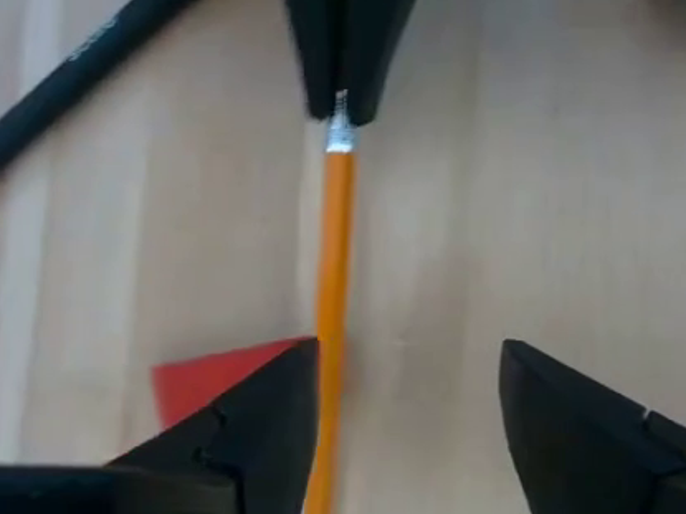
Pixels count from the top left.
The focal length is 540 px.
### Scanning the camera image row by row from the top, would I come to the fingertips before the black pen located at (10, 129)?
No.

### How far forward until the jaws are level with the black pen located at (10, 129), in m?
0.067 m more.

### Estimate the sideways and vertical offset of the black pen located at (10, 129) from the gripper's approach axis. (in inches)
It's 4.5 in to the left and 1.6 in up.

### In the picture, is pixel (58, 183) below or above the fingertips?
In the picture, pixel (58, 183) is above the fingertips.

